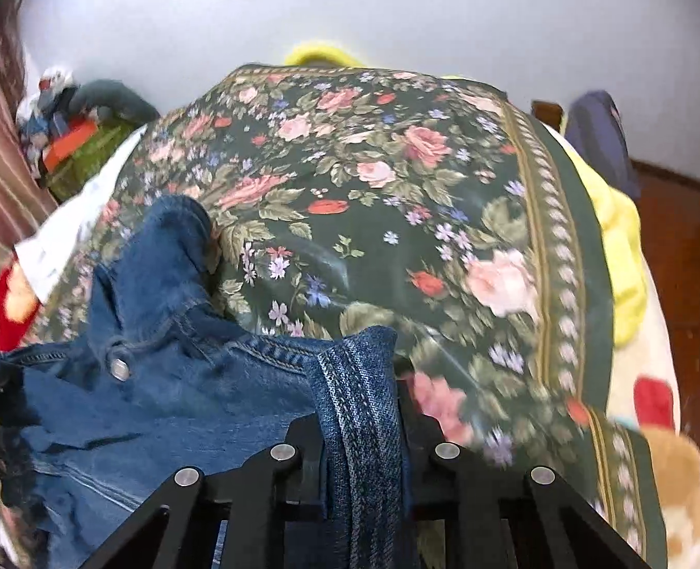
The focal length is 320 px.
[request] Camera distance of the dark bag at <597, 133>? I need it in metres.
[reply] 0.817
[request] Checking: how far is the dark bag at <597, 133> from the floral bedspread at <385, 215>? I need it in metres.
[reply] 1.190
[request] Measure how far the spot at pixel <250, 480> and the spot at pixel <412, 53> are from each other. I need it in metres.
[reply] 1.313
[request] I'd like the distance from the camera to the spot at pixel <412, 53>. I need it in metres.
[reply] 0.959
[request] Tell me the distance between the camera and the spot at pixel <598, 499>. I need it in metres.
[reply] 0.084
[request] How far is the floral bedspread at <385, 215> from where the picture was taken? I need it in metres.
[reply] 0.225
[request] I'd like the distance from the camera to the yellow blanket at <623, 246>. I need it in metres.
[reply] 0.194
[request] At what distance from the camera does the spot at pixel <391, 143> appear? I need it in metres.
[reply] 0.284
